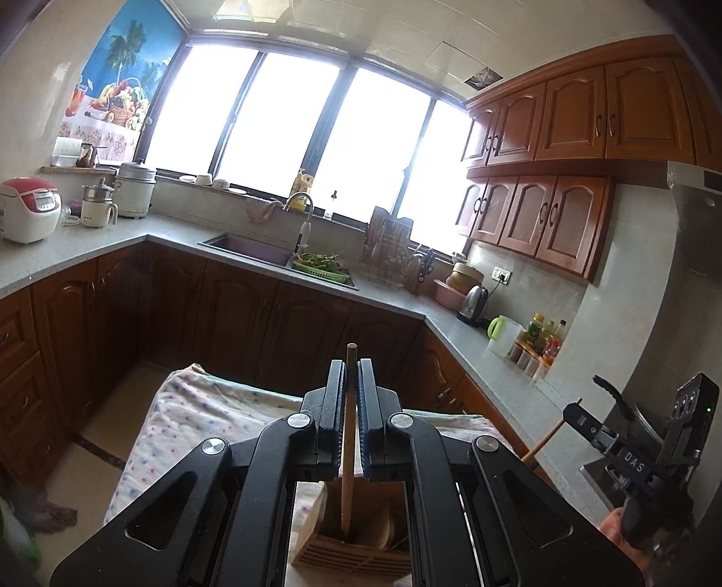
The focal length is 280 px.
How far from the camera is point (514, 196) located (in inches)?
47.55

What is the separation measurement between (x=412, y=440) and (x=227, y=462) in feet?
0.160

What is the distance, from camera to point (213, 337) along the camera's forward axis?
1.252m

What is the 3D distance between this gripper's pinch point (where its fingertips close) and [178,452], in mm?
365

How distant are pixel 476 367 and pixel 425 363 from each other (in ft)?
1.096

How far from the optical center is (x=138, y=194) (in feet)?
3.812

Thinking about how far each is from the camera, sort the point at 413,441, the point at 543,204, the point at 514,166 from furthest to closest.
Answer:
the point at 514,166, the point at 543,204, the point at 413,441

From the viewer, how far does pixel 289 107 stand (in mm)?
1597

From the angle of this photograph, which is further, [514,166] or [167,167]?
[167,167]

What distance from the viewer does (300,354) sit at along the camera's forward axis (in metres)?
1.329

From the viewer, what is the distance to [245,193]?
1.693 m

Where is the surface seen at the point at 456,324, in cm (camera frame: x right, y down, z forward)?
(56.7, 14.5, 137.0)

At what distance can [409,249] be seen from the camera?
1.624 metres

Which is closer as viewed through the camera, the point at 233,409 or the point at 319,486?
the point at 319,486

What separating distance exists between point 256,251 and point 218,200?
45.8 cm

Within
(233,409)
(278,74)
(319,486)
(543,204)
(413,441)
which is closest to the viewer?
(413,441)

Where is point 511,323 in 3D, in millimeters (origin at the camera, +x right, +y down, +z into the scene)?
(725, 118, 1077)

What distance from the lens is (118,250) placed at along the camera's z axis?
2.802ft

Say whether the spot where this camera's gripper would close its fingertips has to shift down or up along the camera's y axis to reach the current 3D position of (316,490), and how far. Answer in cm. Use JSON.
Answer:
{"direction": "down", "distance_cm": 25.7}

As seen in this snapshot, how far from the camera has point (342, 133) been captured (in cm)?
169.9

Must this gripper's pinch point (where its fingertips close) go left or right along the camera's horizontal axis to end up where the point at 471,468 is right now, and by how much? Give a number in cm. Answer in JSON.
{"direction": "right", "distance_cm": 3.3}

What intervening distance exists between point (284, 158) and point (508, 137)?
1.423 metres

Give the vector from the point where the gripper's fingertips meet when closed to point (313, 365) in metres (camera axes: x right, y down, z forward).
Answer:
(-0.170, 0.309, 1.225)

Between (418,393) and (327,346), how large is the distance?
1.595 feet

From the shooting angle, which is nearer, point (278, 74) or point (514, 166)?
point (514, 166)

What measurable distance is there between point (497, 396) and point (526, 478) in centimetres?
82.7

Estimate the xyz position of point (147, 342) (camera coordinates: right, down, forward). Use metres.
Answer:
(-1.079, 0.246, 1.212)
